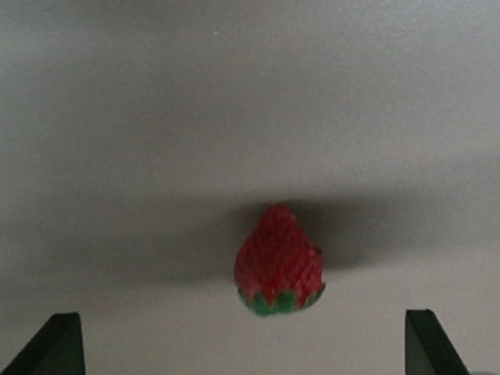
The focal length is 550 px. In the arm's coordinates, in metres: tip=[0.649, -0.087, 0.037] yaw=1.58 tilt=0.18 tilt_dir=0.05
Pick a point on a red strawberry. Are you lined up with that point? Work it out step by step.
Red strawberry: at (279, 266)
Where the gripper would land: (247, 289)
Gap right in the image ≈ 0.010 m
Gap up in the image ≈ 0.008 m
Image right, in the arm's axes = (cos(yaw), sin(yaw)) = (cos(1.58), sin(1.58)) = (-0.009, 1.000)
Image up, in the arm's axes = (-sin(yaw), cos(yaw)) = (-1.000, -0.009)
Move = gap right × image right + gap up × image up = 0.010 × (-0.009, 1.000) + 0.008 × (-1.000, -0.009) = (-0.008, 0.010) m
Target = tip + move = (0.649, -0.087) + (-0.008, 0.010) = (0.641, -0.077) m
Distance to move = √((-0.008)² + 0.010²) = 0.013 m
Lined up (within 0.02 m)? 0.013 < 0.02, so yes
